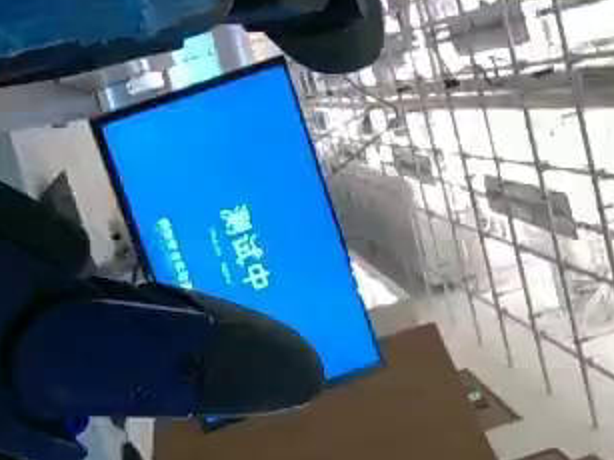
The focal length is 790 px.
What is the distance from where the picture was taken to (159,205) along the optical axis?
4.635 feet

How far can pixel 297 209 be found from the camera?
4.854ft

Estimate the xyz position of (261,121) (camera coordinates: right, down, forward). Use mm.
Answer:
(-86, -201, 1435)

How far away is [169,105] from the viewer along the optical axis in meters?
1.389

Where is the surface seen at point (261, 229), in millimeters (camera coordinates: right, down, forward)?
(-88, -3, 1467)

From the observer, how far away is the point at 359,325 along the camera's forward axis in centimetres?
154.0

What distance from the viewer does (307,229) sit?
1.489 m

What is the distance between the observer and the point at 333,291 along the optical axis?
151.8 centimetres

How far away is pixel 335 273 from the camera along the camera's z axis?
4.970 ft

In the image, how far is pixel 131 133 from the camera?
4.524 ft

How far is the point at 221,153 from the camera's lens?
1426 millimetres
